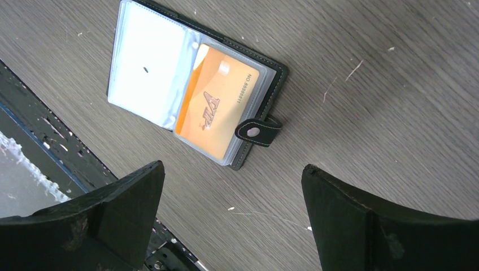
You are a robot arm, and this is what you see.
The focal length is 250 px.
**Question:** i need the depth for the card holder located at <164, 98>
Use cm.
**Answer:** 22.2 centimeters

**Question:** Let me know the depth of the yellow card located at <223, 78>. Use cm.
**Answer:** 19.2 centimeters

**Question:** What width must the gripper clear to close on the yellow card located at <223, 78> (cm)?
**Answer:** 5.2 centimeters

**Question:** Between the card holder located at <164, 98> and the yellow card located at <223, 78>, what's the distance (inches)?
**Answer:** 2.5 inches

